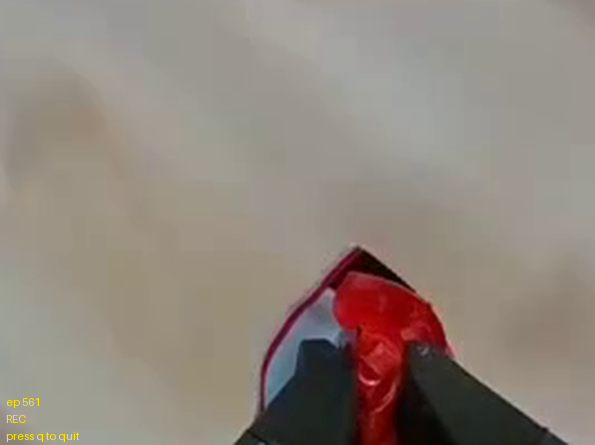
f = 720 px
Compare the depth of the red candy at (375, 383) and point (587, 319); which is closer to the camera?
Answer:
the red candy at (375, 383)
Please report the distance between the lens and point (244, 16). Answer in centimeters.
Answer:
18.0cm
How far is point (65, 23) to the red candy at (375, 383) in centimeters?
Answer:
13.9cm
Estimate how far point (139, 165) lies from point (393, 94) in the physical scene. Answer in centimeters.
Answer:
6.7cm
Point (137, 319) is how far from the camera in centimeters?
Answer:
19.4cm
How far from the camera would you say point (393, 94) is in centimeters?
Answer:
17.2cm
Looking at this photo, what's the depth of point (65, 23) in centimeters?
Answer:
19.1cm
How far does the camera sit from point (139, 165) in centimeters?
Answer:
18.9cm
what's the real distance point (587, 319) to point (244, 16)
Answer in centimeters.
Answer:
10.9cm
